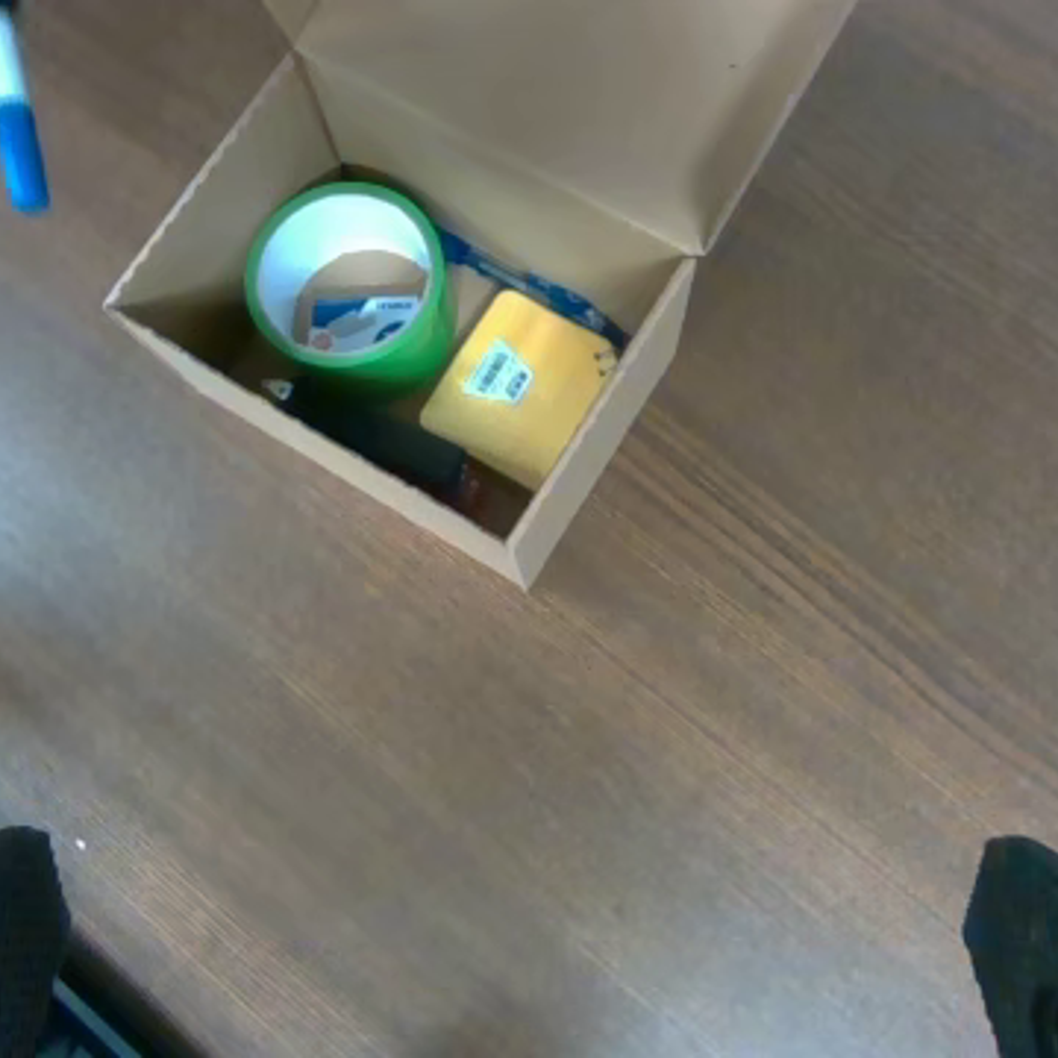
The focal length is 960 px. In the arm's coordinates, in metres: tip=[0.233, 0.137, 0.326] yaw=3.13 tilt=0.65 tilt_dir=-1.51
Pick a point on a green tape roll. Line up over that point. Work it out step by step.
Green tape roll: at (342, 218)
Spot straight below the gripper: (562, 769)
Offset right in the image ≈ -0.103 m
Offset up in the image ≈ 0.250 m
Image right, in the arm's axes = (cos(yaw), sin(yaw)) = (cos(3.13), sin(3.13)) = (-1.000, 0.012)
Image up, in the arm's axes = (-sin(yaw), cos(yaw)) = (-0.012, -1.000)
Move = offset right × image right + offset up × image up = -0.103 × (-1.000, 0.012) + 0.250 × (-0.012, -1.000) = (0.100, -0.251) m
Target = tip + move = (0.233, 0.137) + (0.100, -0.251) = (0.333, -0.114) m
Distance to move = √(0.100² + (-0.251)²) = 0.270 m
Lined up already (within 0.02 m)? 0.270 ≥ 0.02, so no
